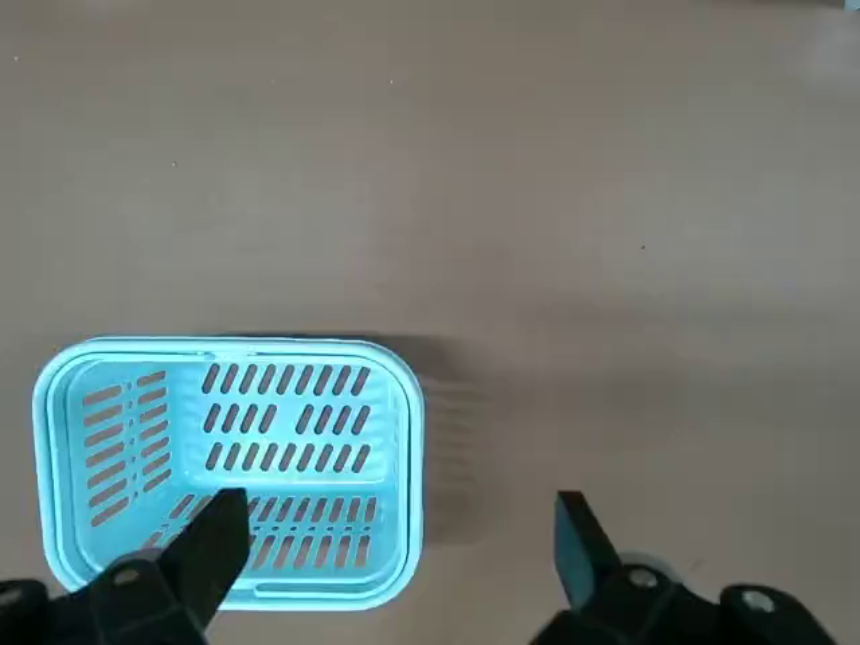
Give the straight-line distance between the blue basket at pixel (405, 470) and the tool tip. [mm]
Roughly 290 millimetres
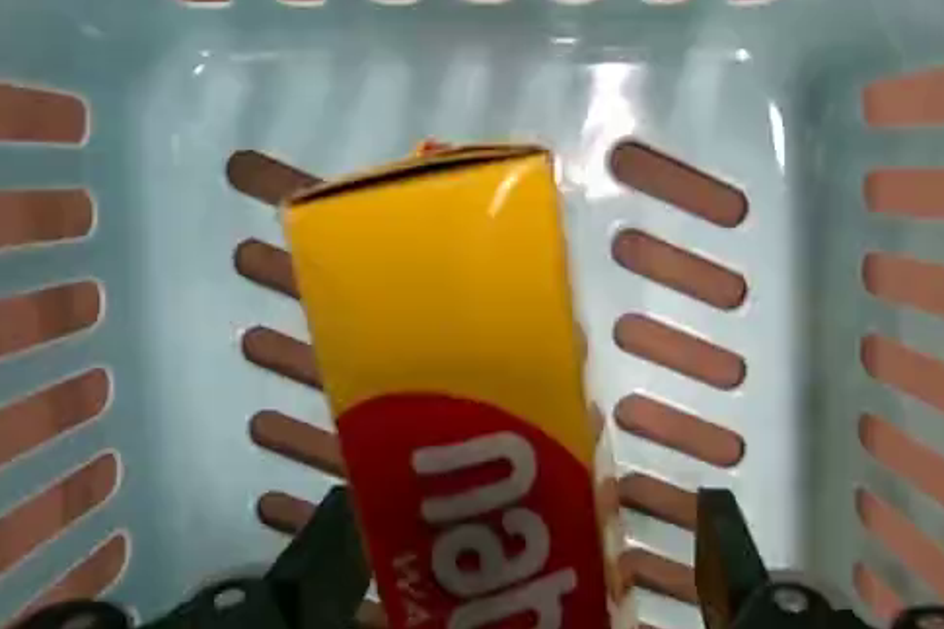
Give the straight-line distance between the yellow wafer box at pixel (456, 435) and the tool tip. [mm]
Roughly 66 millimetres
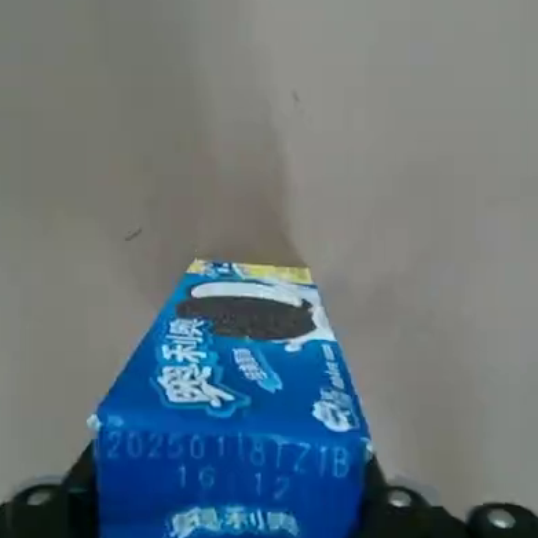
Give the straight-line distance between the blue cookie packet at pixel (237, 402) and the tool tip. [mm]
Roughly 41 millimetres
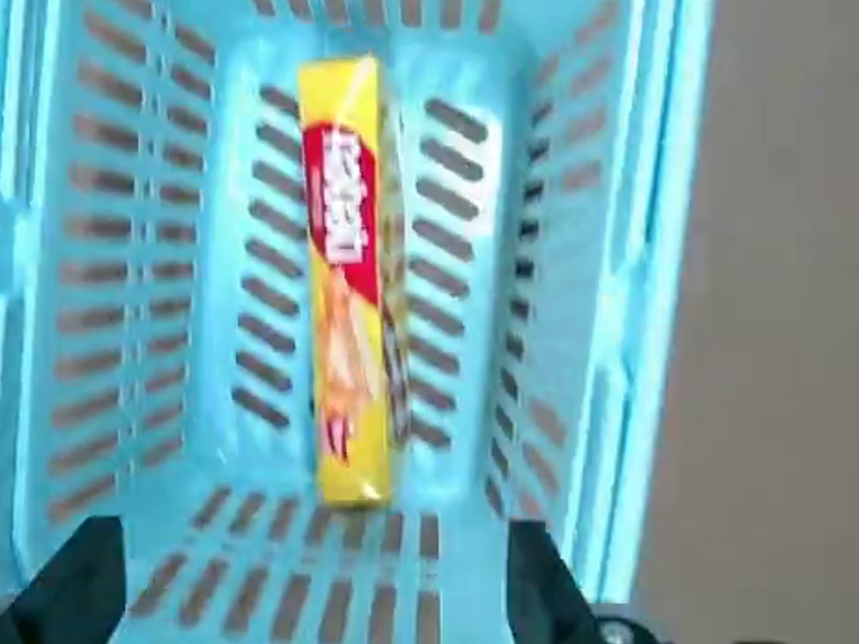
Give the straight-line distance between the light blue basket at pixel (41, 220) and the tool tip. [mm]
Roughly 166 millimetres
